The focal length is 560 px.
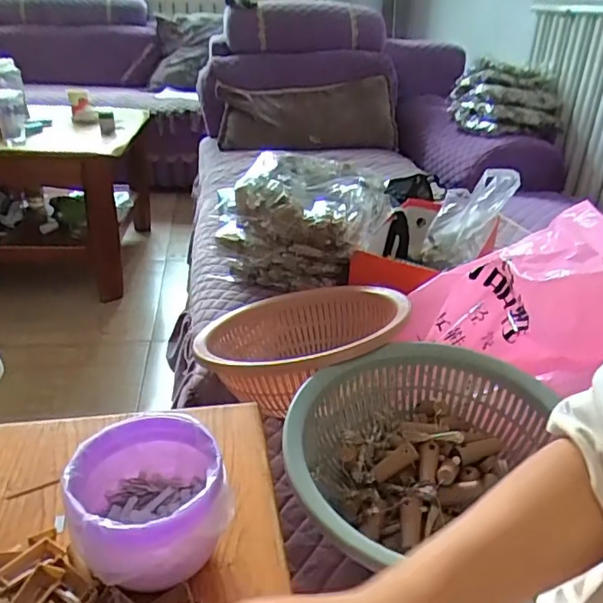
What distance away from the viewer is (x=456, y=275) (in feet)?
2.640

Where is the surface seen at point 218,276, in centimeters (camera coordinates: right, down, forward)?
(-15.7, -4.7, 106.1)

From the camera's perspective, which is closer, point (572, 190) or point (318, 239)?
point (318, 239)

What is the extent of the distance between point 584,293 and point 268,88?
1.450 metres

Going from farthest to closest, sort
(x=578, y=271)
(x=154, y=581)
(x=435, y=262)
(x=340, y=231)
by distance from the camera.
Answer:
1. (x=435, y=262)
2. (x=340, y=231)
3. (x=578, y=271)
4. (x=154, y=581)

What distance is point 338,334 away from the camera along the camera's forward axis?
855 millimetres

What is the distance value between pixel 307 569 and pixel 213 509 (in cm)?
21.1

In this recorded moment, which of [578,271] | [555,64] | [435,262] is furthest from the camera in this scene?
[555,64]

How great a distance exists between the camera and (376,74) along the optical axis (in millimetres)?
1838

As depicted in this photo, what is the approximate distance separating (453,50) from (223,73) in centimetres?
91.9

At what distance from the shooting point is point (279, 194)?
91.3 centimetres

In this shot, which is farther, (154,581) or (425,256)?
(425,256)

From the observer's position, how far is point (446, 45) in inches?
82.52

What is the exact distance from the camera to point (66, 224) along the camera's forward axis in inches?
69.43

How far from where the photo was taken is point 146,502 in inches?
17.31

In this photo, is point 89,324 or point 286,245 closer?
point 286,245

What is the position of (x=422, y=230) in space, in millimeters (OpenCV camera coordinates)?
(246, -144, 1146)

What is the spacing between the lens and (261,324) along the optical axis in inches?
34.39

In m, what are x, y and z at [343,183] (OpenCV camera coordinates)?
(0.072, -0.205, 0.976)

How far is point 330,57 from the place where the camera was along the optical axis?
5.623 ft

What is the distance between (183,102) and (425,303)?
189.7 cm

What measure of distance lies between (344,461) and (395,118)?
1.520 metres

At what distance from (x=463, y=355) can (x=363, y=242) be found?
0.999 feet
